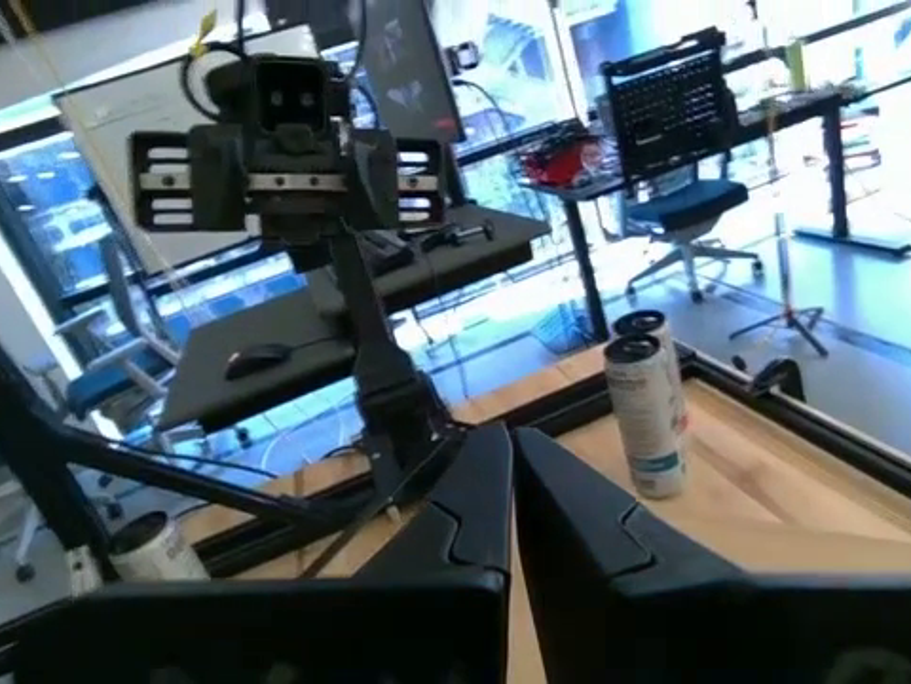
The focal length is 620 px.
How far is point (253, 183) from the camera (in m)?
0.368
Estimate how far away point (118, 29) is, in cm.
294.3
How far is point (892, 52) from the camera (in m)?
3.594
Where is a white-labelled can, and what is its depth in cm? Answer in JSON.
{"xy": [152, 553], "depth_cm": 52.2}
